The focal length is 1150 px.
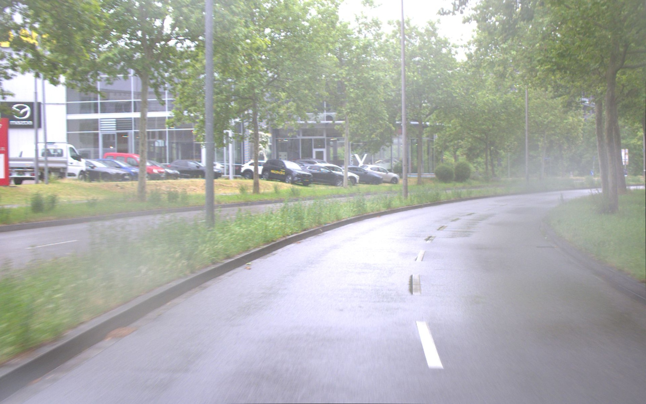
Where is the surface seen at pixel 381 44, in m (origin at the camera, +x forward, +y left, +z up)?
(72.93, -3.84, 9.65)

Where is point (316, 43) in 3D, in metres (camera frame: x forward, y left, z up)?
(59.99, 0.21, 8.00)

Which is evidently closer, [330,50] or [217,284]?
[217,284]

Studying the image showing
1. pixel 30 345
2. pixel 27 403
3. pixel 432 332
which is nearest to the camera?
pixel 27 403

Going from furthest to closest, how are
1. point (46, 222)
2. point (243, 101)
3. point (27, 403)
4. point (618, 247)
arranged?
1. point (243, 101)
2. point (46, 222)
3. point (618, 247)
4. point (27, 403)

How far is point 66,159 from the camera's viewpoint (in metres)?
64.3

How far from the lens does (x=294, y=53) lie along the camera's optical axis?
2294 inches

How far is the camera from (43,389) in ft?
27.6

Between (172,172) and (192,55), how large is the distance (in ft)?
80.2

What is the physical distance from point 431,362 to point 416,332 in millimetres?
1820

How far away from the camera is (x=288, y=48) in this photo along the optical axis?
58.8m

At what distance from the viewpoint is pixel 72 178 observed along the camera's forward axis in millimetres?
60393

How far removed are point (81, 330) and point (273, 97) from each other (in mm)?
48475

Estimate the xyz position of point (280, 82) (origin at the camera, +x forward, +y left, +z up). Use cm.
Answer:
(6075, 215, 601)

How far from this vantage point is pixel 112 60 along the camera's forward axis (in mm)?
42225

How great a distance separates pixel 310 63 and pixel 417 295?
1747 inches

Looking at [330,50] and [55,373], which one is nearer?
[55,373]

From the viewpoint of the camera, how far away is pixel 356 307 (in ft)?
45.6

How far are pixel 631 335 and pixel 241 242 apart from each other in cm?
953

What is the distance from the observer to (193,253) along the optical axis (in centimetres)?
1629

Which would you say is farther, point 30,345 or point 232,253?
point 232,253

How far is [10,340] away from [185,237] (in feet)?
26.9

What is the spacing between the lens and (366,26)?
75.7 meters
